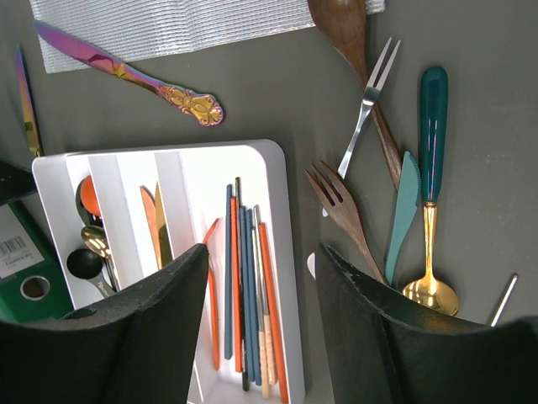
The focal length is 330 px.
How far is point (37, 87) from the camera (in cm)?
35.1
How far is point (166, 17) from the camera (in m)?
0.265
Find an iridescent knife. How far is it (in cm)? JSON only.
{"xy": [203, 105], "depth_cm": 27.1}
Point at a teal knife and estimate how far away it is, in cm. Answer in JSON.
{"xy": [408, 199], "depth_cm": 22.2}
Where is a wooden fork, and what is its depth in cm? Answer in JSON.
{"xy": [337, 199], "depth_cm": 24.2}
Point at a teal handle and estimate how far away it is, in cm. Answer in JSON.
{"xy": [434, 83], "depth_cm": 19.7}
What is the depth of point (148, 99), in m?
0.296
